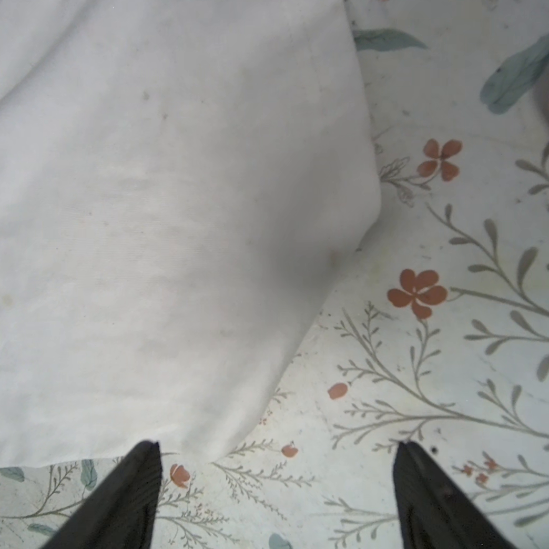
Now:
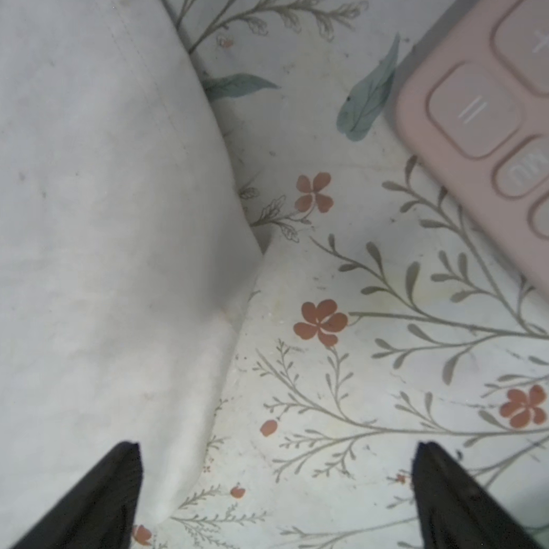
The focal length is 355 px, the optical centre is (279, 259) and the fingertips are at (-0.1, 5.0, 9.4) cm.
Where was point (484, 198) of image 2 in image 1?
out of view
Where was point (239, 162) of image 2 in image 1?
[371, 115]
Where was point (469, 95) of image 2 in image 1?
out of view
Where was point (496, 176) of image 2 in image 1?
out of view
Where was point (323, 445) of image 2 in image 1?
[391, 419]
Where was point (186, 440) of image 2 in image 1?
[259, 382]
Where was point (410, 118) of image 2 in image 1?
out of view
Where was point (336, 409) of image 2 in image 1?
[413, 385]
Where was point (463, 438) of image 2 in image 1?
[545, 441]
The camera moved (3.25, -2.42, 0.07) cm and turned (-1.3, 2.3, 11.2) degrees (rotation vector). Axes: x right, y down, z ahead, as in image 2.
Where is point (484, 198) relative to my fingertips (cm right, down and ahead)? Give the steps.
Match in image 1: out of view, so can't triangulate
Depth by eye: about 10.2 cm
Right of the camera: about 5.9 cm
Down from the camera: about -1.6 cm
Offset = (right, down, depth) - fingertips = (5.9, -1.6, 10.2) - (-0.1, 5.0, 9.4) = (6.0, -6.6, 0.8) cm
Would the fingertips close on that exact spot? no
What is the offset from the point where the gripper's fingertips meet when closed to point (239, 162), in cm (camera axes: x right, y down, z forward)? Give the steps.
Match in image 1: (371, 115)
Lens distortion: small
Without the rotation = (371, 115) rotated by (1.3, -2.3, -11.2) degrees = (326, 93)
Shift in x = 326 - 239 = 87 px
Pixels from centre = 326 - 279 = 47 px
Depth = (focal length * move right - pixels from centre * move ahead) / shift = (355 * 3.25 - 47 * 0.07) / 87 = (1153.75 - 3.29) / 87 = 1150.46 / 87 = 13.2 cm
Right of the camera: about -1.5 cm
Down from the camera: about -3.4 cm
Offset = (right, down, depth) - fingertips = (-1.5, -3.4, 13.2) - (-0.1, 5.0, 9.4) = (-1.4, -8.4, 3.8) cm
Would the fingertips close on that exact spot? no
